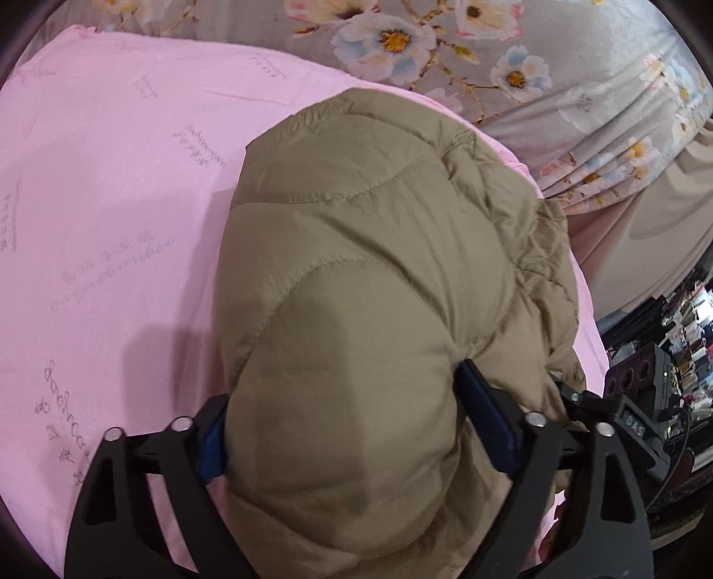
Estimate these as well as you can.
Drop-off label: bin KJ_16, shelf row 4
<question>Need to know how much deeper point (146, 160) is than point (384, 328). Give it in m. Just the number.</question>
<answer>0.103</answer>
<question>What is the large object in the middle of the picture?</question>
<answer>A khaki puffy garment, like a jacket</answer>
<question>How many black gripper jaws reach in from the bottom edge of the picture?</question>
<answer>There are two black gripper jaws.</answer>
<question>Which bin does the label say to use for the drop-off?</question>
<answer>The label says to use bin KJ_16.</answer>
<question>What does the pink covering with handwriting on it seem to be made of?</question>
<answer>It seems to be made of cloth.</answer>
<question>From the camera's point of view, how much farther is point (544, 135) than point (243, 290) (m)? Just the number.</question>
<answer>0.448</answer>
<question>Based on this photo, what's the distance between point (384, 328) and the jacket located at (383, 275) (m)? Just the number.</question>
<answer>0.018</answer>
